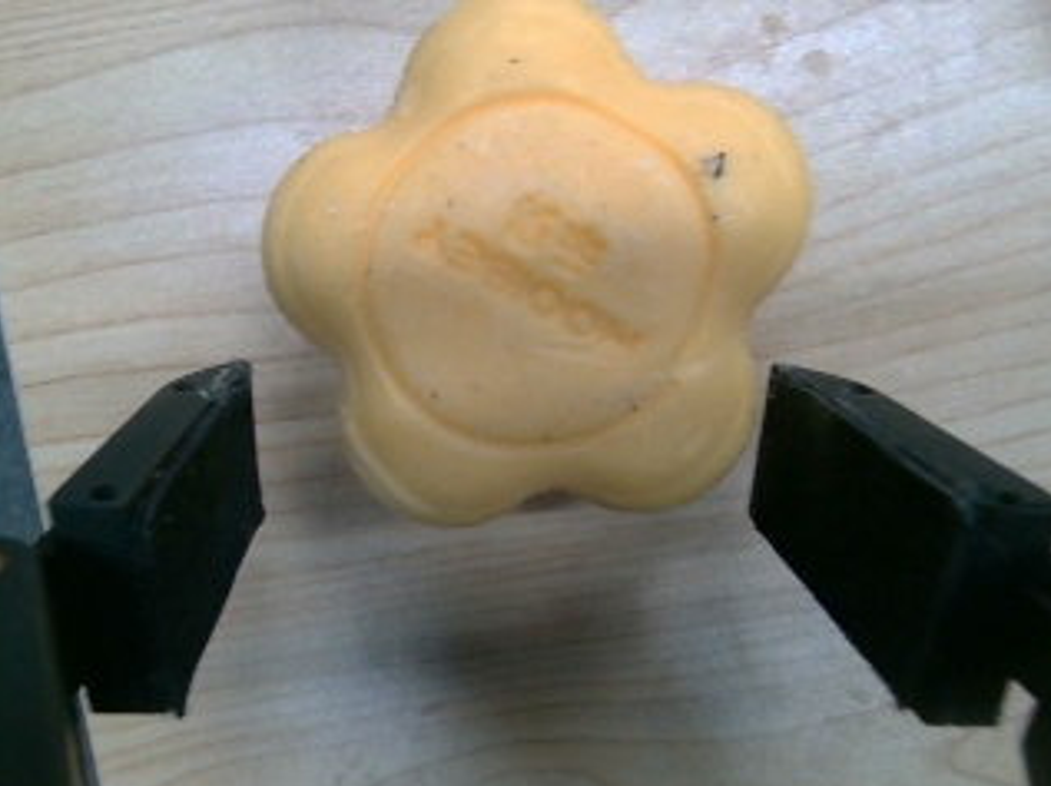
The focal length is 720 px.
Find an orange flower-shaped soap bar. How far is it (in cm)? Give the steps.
Location: (535, 240)
Edges: (266, 262), (790, 262)
Size in pixels = 790 − 266 = 524 px
Physical size ≈ 5.4 cm
Depth = focal length × physical size ÷ size in pixels = 720 × 5.4 ÷ 524 = 7.4 cm
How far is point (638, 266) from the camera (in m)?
0.079
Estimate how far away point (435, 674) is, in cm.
12.1
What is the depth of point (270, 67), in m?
0.111
